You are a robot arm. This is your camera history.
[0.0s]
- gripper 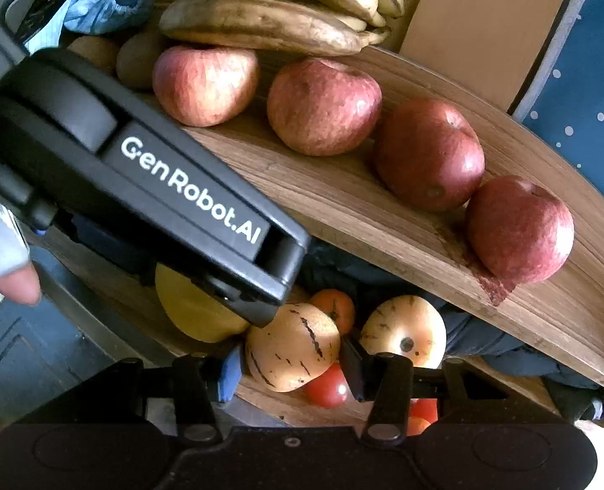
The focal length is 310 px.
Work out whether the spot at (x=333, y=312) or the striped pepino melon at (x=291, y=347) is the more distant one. the spot at (x=333, y=312)
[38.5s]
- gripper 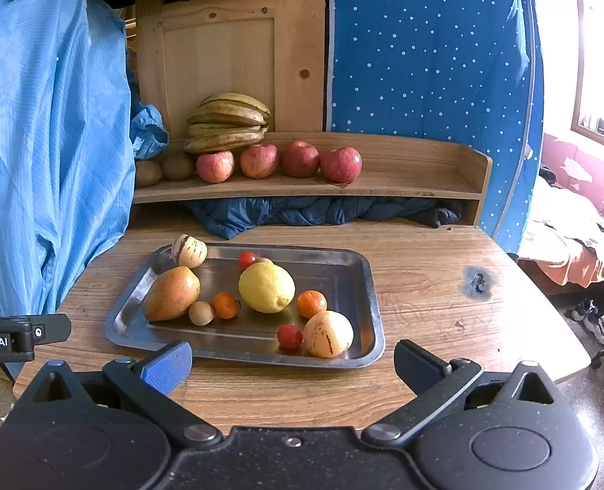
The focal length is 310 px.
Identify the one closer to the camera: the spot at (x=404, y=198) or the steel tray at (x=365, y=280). the steel tray at (x=365, y=280)
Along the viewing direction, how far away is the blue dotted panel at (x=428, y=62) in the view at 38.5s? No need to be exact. approx. 0.47 meters
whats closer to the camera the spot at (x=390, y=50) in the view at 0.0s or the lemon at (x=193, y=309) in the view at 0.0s the lemon at (x=193, y=309) in the view at 0.0s
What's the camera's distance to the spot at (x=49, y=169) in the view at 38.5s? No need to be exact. approx. 0.30 meters
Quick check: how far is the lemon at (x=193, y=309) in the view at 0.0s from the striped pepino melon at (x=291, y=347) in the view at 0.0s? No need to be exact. approx. 0.05 meters
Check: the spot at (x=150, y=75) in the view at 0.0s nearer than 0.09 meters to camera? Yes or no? no
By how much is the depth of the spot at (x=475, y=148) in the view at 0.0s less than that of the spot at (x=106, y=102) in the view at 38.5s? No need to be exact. 0.25 meters
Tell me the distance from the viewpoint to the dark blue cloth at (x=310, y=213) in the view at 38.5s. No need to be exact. approx. 0.51 meters
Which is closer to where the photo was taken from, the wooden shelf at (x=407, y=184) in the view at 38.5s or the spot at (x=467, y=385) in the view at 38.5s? the spot at (x=467, y=385) in the view at 38.5s
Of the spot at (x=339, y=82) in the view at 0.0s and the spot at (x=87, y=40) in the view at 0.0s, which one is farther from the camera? the spot at (x=87, y=40) in the view at 0.0s
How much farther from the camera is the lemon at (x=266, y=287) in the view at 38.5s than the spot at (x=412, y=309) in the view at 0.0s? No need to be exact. 0.16 meters
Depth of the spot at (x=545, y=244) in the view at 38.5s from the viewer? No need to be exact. approx. 1.06 meters
